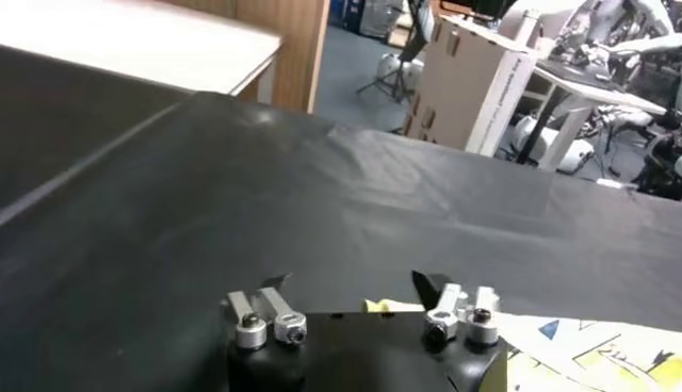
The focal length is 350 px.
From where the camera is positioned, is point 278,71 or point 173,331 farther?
point 278,71

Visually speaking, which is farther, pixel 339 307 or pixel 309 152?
pixel 309 152

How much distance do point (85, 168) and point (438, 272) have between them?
338 mm

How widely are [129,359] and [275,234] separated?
0.474ft

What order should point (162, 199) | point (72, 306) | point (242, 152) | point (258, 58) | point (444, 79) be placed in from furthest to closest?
point (444, 79)
point (258, 58)
point (242, 152)
point (162, 199)
point (72, 306)

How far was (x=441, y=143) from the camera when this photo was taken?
4.393 feet

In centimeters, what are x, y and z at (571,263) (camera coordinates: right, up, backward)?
(27.6, -8.0, -41.8)

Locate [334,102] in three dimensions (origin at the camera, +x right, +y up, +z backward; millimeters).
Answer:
(-65, 766, -2843)

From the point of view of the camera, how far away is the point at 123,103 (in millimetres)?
418

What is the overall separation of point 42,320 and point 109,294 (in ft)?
0.11

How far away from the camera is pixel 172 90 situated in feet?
1.59

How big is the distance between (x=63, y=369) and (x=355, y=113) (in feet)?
8.80

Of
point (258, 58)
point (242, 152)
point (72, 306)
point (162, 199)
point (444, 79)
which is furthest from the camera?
point (444, 79)

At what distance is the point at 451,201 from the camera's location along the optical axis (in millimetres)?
458

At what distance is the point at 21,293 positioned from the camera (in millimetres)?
209

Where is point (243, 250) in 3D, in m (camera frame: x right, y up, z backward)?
(-0.081, -0.044, -0.288)

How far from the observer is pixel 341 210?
1.226 ft

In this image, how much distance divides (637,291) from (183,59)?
29.98 inches

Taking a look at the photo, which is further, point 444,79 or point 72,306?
point 444,79

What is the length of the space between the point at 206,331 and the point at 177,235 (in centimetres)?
9.1

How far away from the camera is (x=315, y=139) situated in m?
0.49

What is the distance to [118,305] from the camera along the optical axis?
0.22 metres

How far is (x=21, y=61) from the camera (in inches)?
16.87
